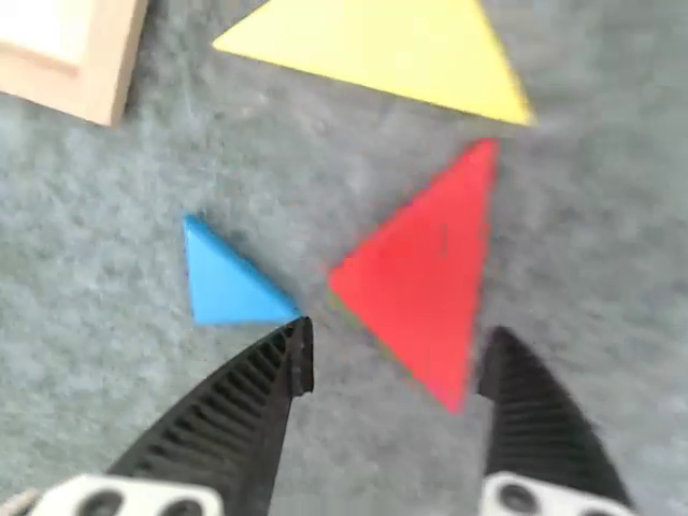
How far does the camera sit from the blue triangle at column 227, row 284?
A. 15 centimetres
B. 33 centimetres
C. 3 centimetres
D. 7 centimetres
A

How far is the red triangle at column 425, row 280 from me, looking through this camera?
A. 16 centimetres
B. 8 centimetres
A

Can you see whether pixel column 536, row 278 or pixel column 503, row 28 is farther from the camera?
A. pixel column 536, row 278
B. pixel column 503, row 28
A

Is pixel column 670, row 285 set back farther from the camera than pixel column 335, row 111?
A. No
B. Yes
B

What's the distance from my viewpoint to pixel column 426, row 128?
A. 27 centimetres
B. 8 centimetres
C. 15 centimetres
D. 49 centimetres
C

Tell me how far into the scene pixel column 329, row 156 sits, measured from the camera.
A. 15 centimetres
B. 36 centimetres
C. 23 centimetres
A

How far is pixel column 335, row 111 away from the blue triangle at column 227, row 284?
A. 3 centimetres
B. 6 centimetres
B

